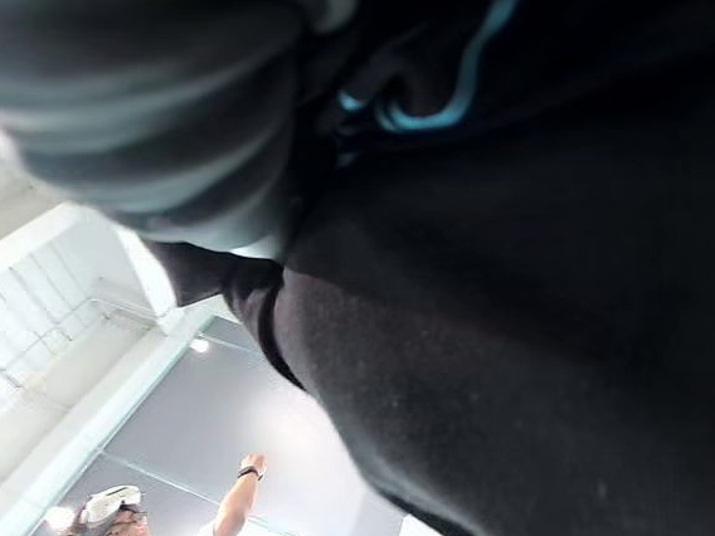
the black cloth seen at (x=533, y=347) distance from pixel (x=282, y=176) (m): 0.059
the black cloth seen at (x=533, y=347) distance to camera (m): 0.071
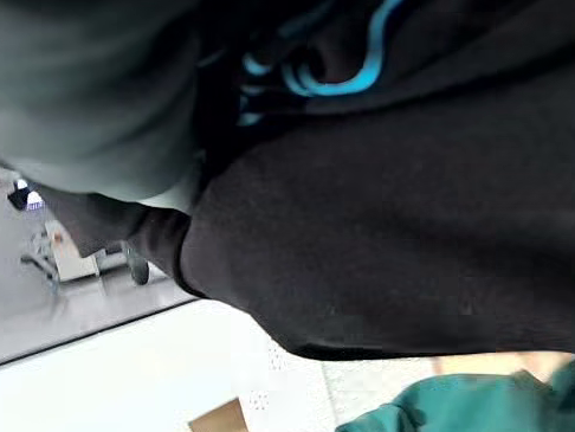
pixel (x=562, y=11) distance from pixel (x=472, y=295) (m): 0.068
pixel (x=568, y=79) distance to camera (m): 0.089
